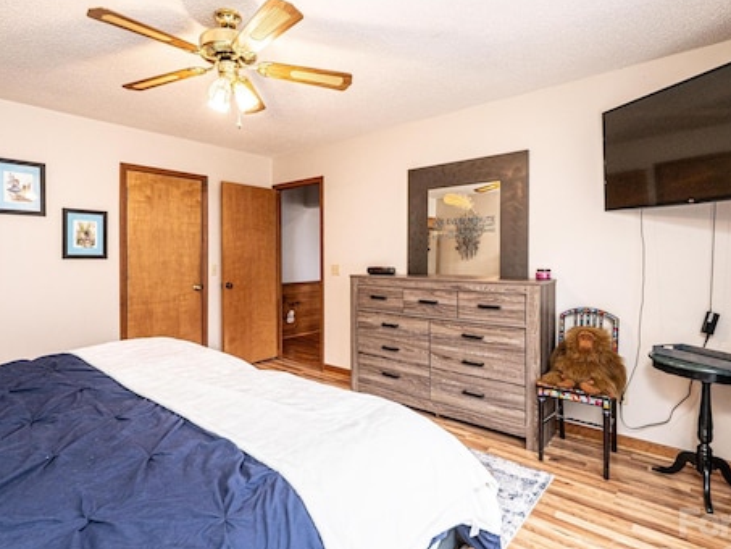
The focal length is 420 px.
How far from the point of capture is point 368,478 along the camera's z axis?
1156mm

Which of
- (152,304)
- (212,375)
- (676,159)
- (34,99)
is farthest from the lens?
(152,304)

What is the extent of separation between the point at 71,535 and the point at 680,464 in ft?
9.91

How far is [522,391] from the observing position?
9.34 feet

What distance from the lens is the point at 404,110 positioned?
3426mm

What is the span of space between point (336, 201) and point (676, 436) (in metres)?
3.21

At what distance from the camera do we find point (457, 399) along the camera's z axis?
10.3ft

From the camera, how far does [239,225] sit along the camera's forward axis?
14.6 ft

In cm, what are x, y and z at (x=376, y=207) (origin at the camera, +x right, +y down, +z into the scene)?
(9, -65, 404)

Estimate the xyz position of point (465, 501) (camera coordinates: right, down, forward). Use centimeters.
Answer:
(30, 70, 137)

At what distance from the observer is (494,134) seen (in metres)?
3.33

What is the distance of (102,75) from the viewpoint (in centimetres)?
252

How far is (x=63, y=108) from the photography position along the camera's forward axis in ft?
10.2

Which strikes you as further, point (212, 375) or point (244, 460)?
point (212, 375)

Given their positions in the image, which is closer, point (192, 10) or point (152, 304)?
point (192, 10)

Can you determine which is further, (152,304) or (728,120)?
(152,304)

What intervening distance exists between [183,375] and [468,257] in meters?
2.42

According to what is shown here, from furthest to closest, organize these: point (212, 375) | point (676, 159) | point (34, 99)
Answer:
point (34, 99), point (676, 159), point (212, 375)

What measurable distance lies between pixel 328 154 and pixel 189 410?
11.1 feet

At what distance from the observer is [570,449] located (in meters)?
2.91

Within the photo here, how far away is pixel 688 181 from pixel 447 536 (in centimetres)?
214

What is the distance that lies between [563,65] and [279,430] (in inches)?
107

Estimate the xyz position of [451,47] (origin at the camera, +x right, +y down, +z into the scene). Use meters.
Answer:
(0.47, -1.29, 2.38)
